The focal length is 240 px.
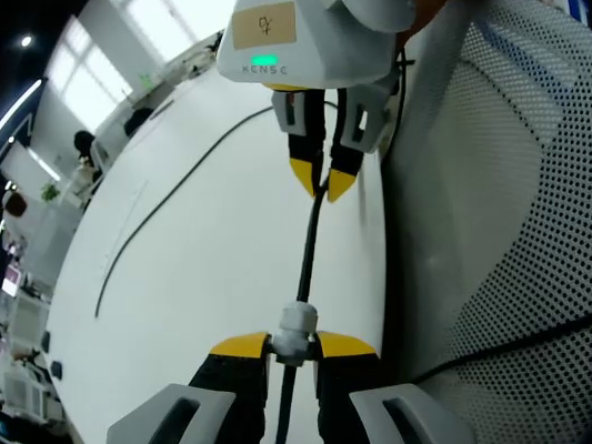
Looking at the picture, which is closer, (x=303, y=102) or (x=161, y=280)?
(x=303, y=102)

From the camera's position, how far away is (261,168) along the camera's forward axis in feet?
1.195

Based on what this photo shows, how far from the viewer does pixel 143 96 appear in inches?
77.70

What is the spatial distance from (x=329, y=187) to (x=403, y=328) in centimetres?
14.2

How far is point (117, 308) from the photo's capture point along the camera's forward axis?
0.330 metres

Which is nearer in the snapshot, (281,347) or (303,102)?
(281,347)

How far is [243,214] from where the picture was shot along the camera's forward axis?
0.323m

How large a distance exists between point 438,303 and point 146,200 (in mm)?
591

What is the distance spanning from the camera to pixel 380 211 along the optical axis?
24.7 cm

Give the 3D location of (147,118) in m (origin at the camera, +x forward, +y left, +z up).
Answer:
(1.183, 0.948, 0.677)

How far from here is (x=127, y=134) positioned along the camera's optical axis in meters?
1.171

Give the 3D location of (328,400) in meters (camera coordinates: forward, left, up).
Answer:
(0.059, -0.011, -0.057)

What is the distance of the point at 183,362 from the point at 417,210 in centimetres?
32.3

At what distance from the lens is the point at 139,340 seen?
272 millimetres

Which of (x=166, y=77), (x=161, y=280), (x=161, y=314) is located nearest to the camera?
(x=161, y=314)

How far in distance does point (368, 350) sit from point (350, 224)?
17.6cm

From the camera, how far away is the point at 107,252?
45.0 cm

